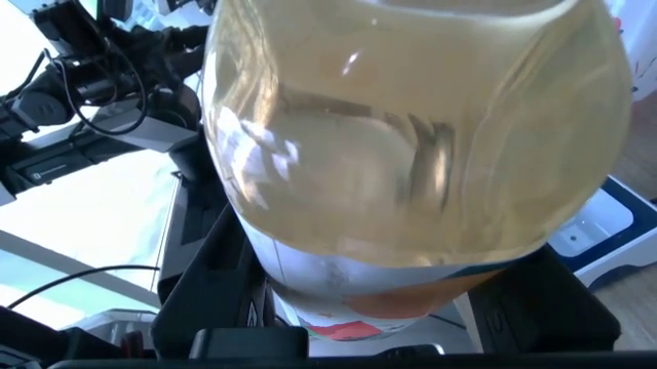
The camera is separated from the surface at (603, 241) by 0.282 m.
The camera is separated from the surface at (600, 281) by 0.303 m.
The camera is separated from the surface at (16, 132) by 0.459 m.
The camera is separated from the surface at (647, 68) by 0.334 m.
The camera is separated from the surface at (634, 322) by 0.291 m.
